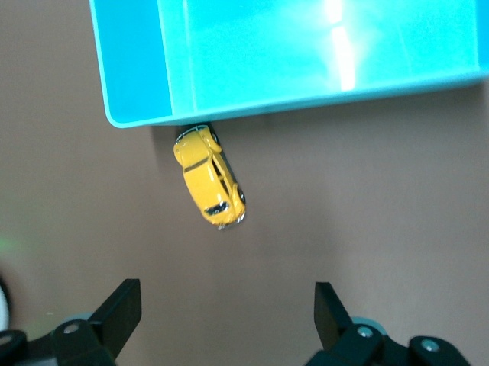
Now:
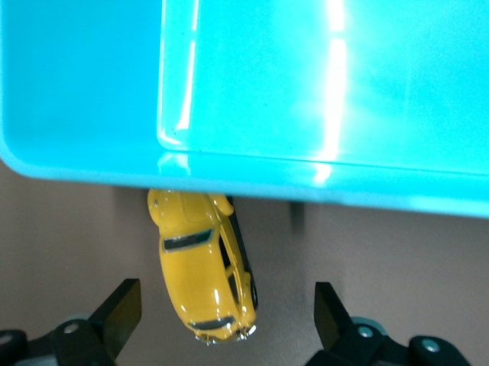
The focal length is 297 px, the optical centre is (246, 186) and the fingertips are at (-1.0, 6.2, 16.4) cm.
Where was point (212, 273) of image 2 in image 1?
[211, 178]
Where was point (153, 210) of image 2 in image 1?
[177, 155]
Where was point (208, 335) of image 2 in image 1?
[218, 220]
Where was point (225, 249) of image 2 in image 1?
[217, 167]
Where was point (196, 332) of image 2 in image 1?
[210, 217]
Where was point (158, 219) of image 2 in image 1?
[180, 160]
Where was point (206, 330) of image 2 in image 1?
[215, 214]
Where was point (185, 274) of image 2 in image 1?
[196, 181]
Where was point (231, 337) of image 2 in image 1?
[231, 222]
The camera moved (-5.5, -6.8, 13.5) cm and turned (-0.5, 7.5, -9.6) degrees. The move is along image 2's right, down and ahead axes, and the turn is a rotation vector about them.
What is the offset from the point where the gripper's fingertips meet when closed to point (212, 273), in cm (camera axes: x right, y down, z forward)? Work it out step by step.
Match in image 1: (211, 178)
Lens distortion: small
Corrected for the turn = (211, 178) rotated by (0.5, -7.5, 9.6) degrees = (173, 166)
Shift in y = 166 − 273 = -107 px
Pixels from centre = 166 − 186 = -20 px
Depth = (focal length × move down − pixels from centre × move ahead) / shift = (297 × (-6.8) − (-20) × 13.5) / (-107) = (-2019.6 − (-270)) / (-107) = -1749.6 / (-107) = 16.4 cm
Right of the camera = (x − centre x) × depth / focal length = (212 − 246) × 16.4 / 297 = -1.9 cm
Down from the camera = (y − centre y) × depth / focal length = (273 − 186) × 16.4 / 297 = 4.8 cm
From the fingertips = (right, down, depth) − fingertips = (-1.9, 4.8, 16.4) − (-1.0, 6.2, 16.4) = (-0.9, -1.4, 0.0) cm
Between the fingers? maybe
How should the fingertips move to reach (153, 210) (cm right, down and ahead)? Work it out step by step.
Match in image 1: (177, 155)
Lens distortion: small
Corrected for the turn = (177, 155) rotated by (0.5, -7.5, 9.6) degrees = (141, 136)
Shift in y = 136 − 210 = -74 px
Pixels from centre = 136 − 186 = -50 px
Depth = (focal length × move down − pixels from centre × move ahead) / shift = (297 × (-6.8) − (-50) × 13.5) / (-74) = (-2019.6 − (-675)) / (-74) = -1344.6 / (-74) = 18.2 cm
Right of the camera = (x − centre x) × depth / focal length = (153 − 246) × 18.2 / 297 = -5.7 cm
Down from the camera = (y − centre y) × depth / focal length = (210 − 186) × 18.2 / 297 = 1.5 cm
From the fingertips = (right, down, depth) − fingertips = (-5.7, 1.5, 18.2) − (-1.0, 6.2, 16.4) = (-4.7, -4.7, 1.8) cm
Between the fingers? no
